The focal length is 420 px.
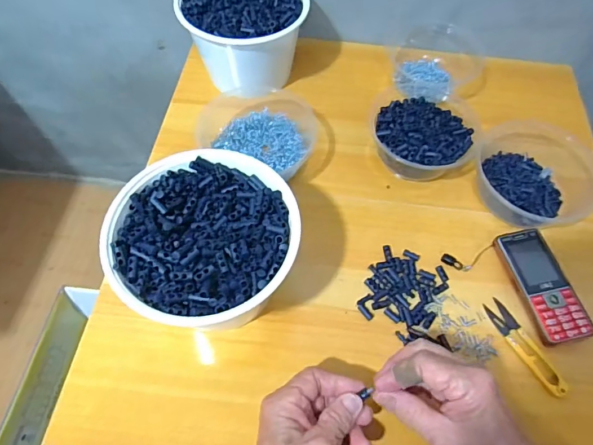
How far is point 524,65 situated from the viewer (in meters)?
0.616

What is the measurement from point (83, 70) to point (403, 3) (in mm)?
597

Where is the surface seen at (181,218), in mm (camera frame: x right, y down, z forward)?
(-108, -4, 402)

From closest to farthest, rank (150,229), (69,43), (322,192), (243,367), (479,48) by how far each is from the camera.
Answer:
1. (150,229)
2. (243,367)
3. (322,192)
4. (479,48)
5. (69,43)

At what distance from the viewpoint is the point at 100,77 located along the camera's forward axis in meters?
0.820

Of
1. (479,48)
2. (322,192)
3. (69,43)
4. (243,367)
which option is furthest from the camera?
(69,43)

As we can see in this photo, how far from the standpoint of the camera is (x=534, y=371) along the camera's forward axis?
42.3 centimetres

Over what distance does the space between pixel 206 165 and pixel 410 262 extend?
249 millimetres

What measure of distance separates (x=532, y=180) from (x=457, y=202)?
0.103 meters

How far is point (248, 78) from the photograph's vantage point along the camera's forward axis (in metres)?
0.601

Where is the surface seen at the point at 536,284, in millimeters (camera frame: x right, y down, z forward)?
(261, 67, 453)

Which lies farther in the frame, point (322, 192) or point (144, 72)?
point (144, 72)

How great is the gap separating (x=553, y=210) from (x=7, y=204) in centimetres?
116.0

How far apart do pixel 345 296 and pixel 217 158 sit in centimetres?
20.0

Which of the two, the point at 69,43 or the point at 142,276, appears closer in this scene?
the point at 142,276

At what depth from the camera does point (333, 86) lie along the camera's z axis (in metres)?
0.626

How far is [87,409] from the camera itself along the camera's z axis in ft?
1.348

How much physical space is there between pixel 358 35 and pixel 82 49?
1.605ft

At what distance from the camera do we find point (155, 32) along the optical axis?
0.690m

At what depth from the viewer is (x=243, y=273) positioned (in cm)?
36.4

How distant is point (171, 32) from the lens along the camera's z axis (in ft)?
2.248

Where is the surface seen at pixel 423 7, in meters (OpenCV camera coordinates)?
(0.188, -0.318, 0.610)

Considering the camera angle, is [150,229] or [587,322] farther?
[587,322]
